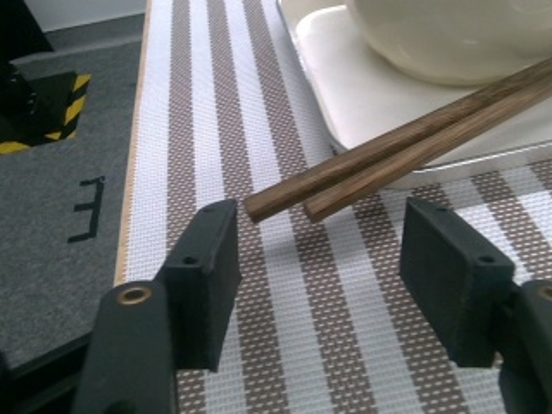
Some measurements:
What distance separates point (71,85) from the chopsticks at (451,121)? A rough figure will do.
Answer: Just about 140 cm.
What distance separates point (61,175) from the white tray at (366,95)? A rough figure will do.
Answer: Just about 107 cm.
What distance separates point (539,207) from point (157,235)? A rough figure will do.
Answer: Just about 13 cm.
